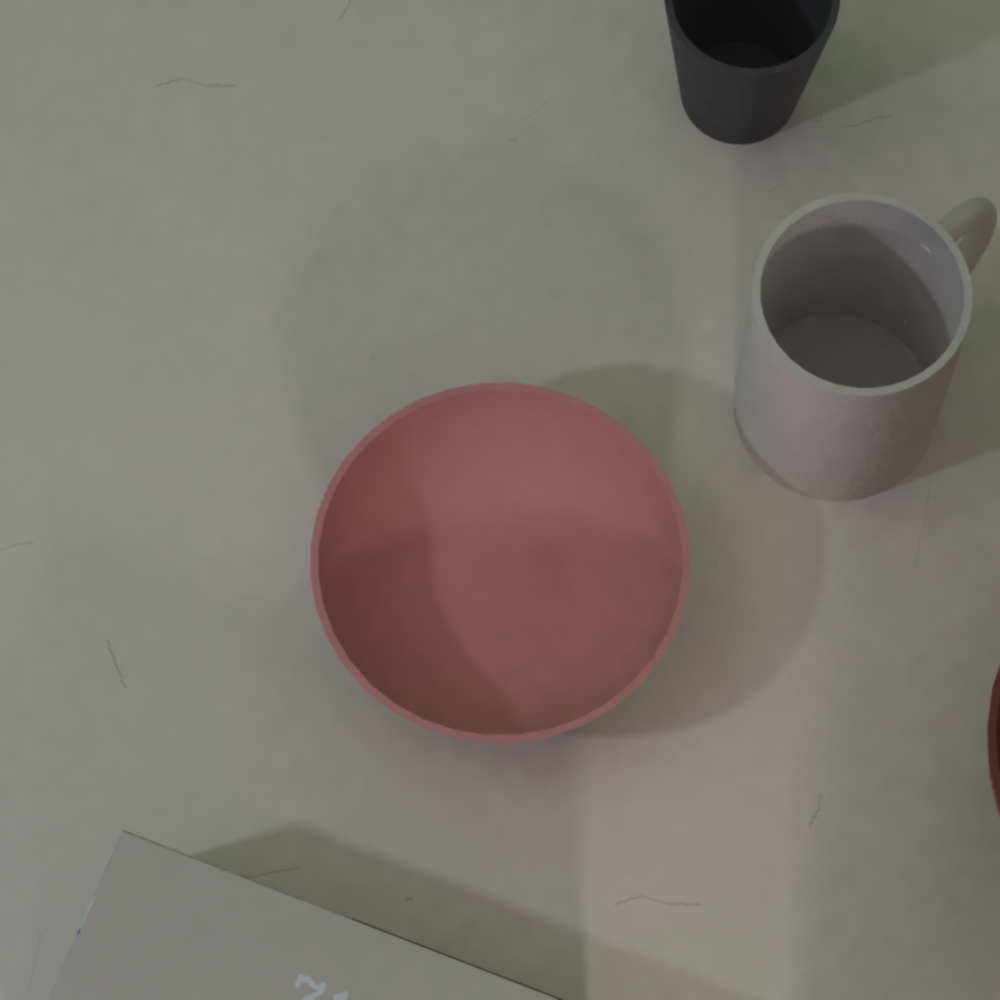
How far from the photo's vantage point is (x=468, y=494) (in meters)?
1.355

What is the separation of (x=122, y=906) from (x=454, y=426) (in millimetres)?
227

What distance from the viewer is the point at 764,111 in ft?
4.512

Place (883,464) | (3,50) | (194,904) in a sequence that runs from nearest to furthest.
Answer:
(194,904), (883,464), (3,50)

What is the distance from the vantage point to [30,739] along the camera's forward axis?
1330 mm

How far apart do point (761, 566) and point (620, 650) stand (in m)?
0.069

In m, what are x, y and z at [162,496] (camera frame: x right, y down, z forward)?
(-0.129, -0.001, 1.362)

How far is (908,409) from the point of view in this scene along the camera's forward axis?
1.281 metres

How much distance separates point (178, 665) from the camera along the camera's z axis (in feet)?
4.394

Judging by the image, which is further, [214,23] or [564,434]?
[214,23]

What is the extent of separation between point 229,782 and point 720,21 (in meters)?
0.359

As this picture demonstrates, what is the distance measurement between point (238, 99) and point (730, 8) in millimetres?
199

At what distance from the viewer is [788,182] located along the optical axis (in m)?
1.406

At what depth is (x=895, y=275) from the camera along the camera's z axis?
1.333 m

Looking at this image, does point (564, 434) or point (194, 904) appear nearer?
point (194, 904)

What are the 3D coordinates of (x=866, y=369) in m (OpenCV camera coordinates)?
(0.142, -0.050, 1.375)

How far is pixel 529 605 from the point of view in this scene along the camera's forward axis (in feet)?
4.406
